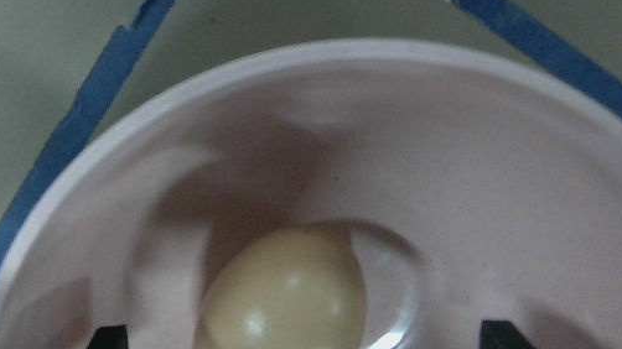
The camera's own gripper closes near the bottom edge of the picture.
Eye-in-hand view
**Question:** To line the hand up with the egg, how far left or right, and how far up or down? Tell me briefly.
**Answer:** 0.7 centimeters left and 0.9 centimeters up, then it's aligned.

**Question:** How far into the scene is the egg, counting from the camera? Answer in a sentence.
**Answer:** The camera is 14.4 centimeters from the egg.

